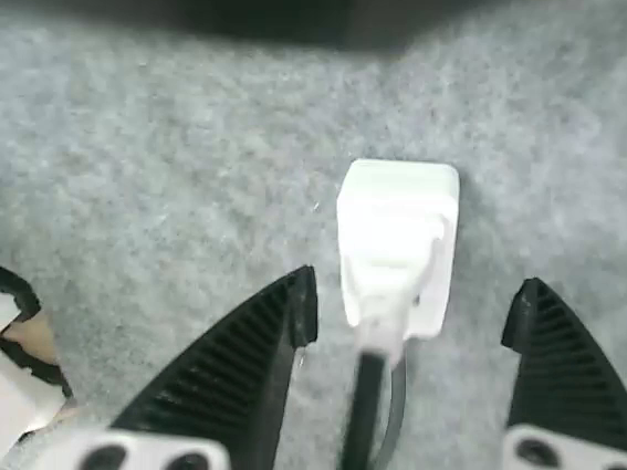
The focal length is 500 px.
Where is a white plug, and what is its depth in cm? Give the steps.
Location: (396, 207)
Edge pixels: (340, 258), (452, 265)
Apparent size = sqrt((452 - 340)**2 + (265 - 258)**2) = 112 px
Actual size ~ 3.0 cm
Depth = focal length * actual size / apparent size = 500 * 3.0 / 112 = 13.4 cm
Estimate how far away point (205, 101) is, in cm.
13.9
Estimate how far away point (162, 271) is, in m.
0.178
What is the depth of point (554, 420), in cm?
8.3
